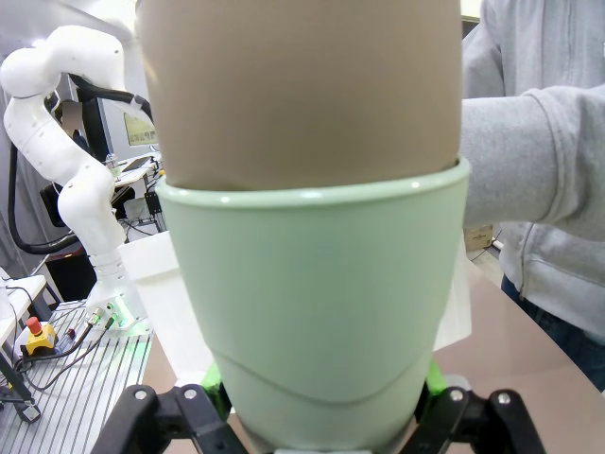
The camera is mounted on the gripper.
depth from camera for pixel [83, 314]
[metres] about 0.843 metres
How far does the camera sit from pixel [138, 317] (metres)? about 0.790 metres
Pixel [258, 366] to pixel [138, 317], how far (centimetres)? about 84.8 centimetres
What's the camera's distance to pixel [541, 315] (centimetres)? about 49.2 centimetres
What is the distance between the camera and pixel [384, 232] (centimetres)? about 5.3 centimetres
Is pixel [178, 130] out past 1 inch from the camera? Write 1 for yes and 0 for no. 1
